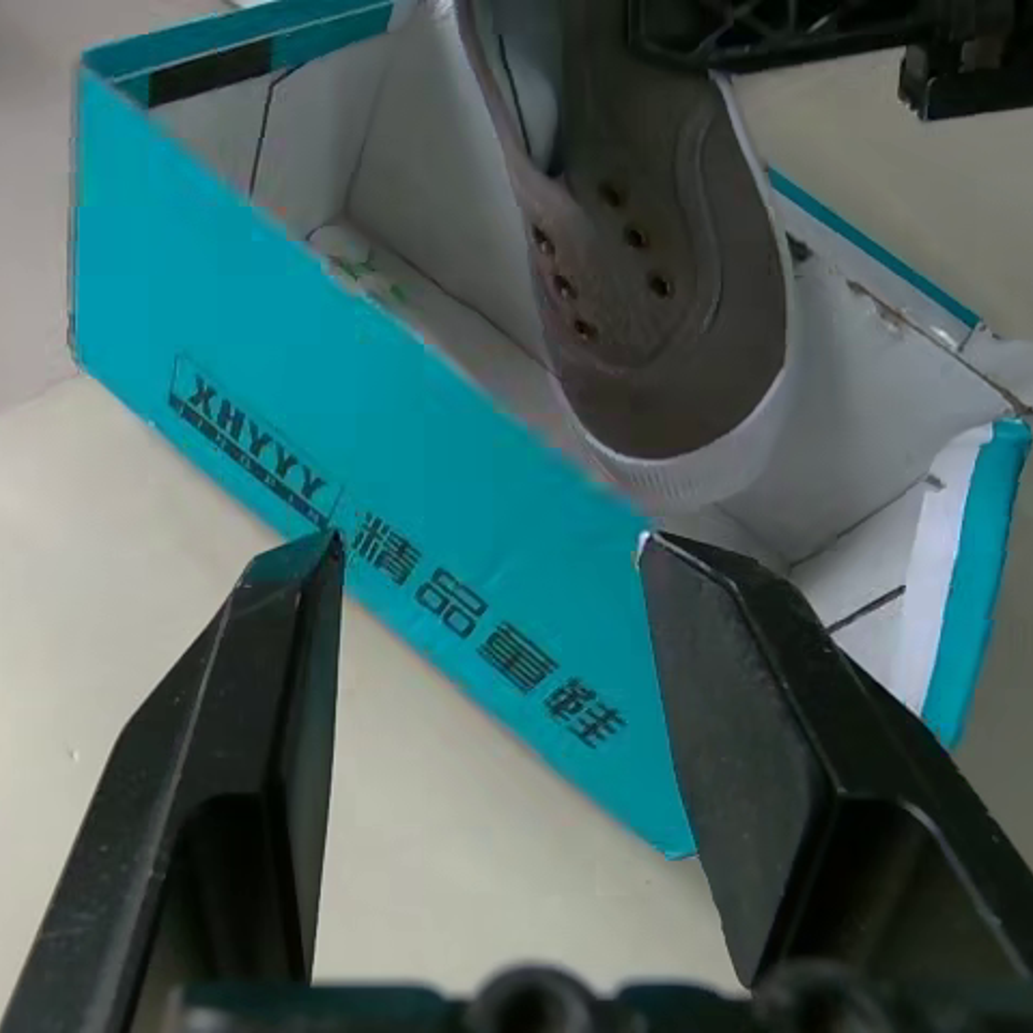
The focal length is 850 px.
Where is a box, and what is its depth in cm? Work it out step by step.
Position in the image: (302, 300)
Edge pixels: (74, 144), (979, 660)
Size in pixels = sqrt((979 - 74)**2 + (660 - 144)**2) = 1042 px
True size ~ 22.9 cm
Distance = focal length * true size / size in pixels = 850 * 22.9 / 1042 = 18.7 cm
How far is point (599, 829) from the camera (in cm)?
21.6
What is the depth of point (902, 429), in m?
0.23
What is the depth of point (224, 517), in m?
0.24
